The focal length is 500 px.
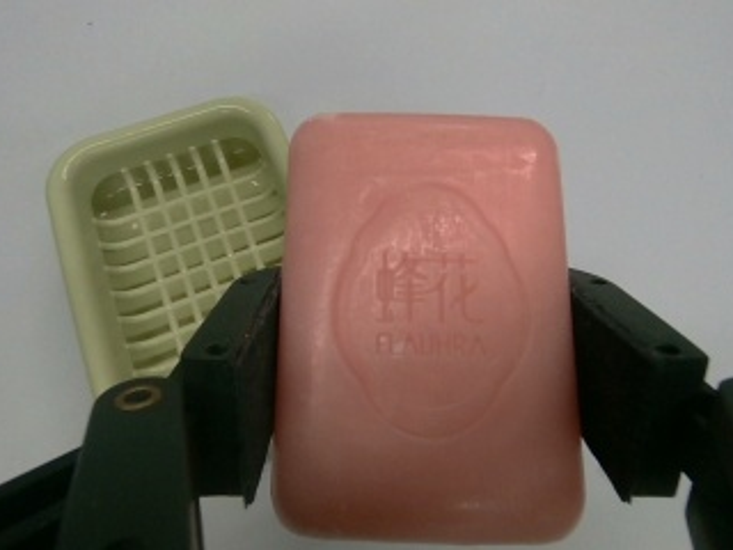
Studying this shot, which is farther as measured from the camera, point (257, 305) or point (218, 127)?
point (218, 127)

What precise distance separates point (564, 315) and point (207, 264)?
5.19 inches

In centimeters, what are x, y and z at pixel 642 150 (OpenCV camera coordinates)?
(12.5, -5.6, 22.4)

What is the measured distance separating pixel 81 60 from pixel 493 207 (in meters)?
0.222

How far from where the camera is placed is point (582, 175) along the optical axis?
21.8cm

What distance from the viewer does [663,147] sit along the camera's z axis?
0.225 meters

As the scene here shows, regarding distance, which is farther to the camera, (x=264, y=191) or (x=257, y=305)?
(x=264, y=191)

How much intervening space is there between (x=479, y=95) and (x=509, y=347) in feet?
0.581

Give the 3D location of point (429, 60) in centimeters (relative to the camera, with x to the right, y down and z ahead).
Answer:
(2.9, -10.1, 23.3)

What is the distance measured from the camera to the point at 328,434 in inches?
3.12

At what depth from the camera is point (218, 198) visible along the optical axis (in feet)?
0.617

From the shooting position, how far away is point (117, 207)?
18.5cm

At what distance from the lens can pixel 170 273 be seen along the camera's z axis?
177 millimetres

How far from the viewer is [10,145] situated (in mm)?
208

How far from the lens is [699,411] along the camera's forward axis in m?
0.069

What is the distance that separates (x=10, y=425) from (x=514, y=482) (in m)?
0.178

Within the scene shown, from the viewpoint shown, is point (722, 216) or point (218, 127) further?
point (722, 216)

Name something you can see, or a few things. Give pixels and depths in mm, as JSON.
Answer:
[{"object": "pink soap", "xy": [429, 328], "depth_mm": 82}]
